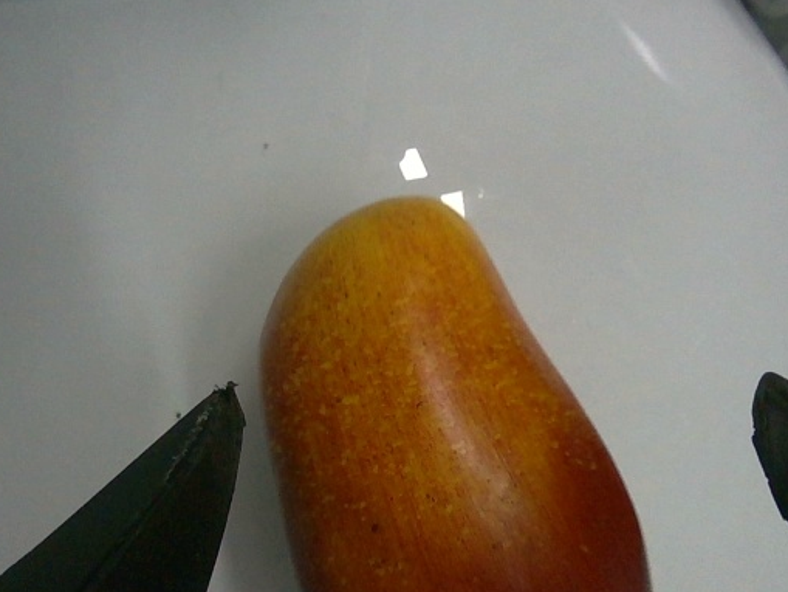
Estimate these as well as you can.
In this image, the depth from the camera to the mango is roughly 4 inches.
